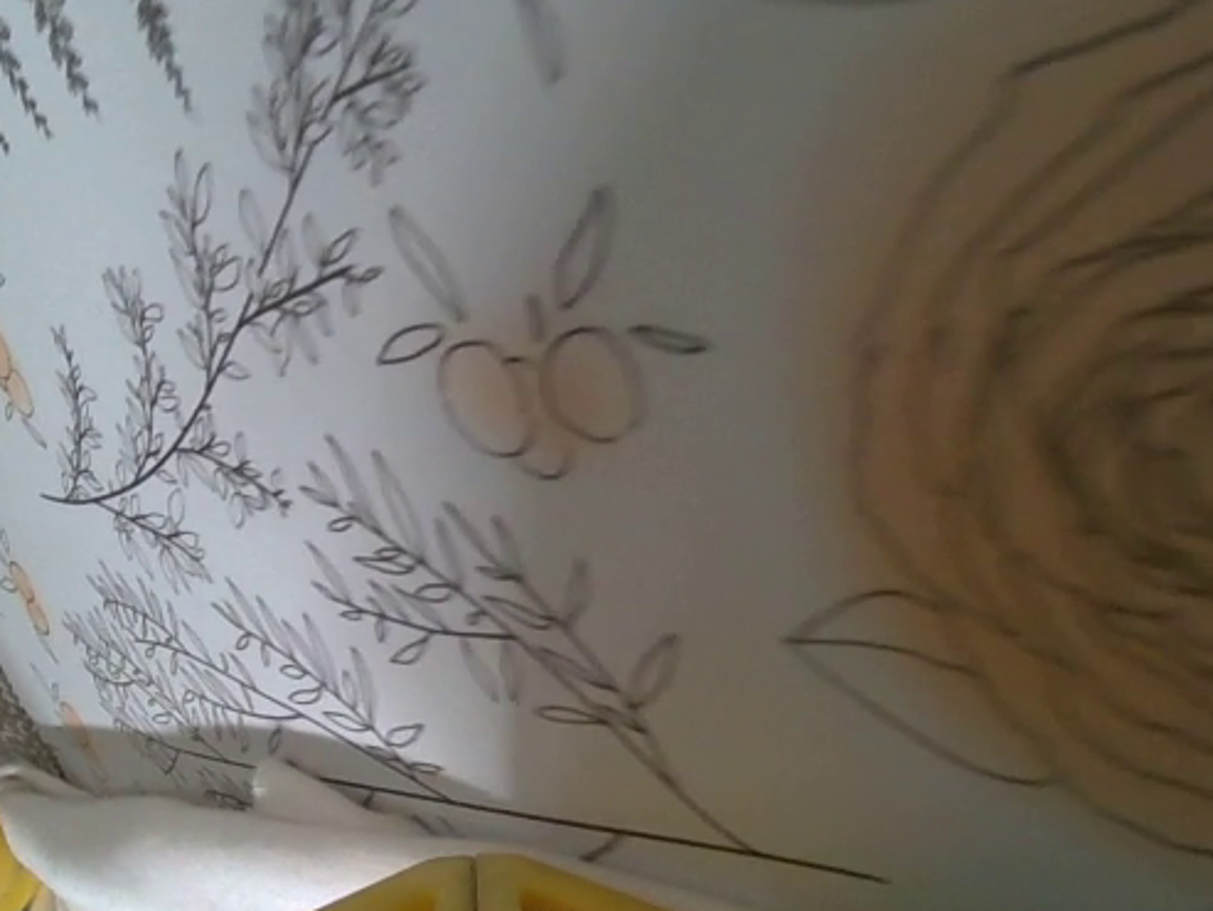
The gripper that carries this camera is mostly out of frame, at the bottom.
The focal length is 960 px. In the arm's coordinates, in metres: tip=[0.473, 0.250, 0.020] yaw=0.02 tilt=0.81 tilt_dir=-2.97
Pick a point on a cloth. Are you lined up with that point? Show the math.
Cloth: pixel (161, 885)
Where the gripper would land if lowered vertically: (521, 864)
Error right in the image ~ -0.066 m
Error up in the image ~ -0.050 m
Image right, in the arm's axes = (cos(yaw), sin(yaw)) = (cos(0.02), sin(0.02)) = (1.000, 0.020)
Image up, in the arm's axes = (-sin(yaw), cos(yaw)) = (-0.020, 1.000)
Move = error right * image right + error up * image up = -0.066 * (1.000, 0.020) + (-0.050) * (-0.020, 1.000) = (-0.065, -0.051) m
Target = tip + move = (0.473, 0.250) + (-0.065, -0.051) = (0.408, 0.199) m
Distance to move = sqrt((-0.065)**2 + (-0.051)**2) = 0.083 m
Lined up (within 0.02 m)? 0.083 >= 0.02, so no
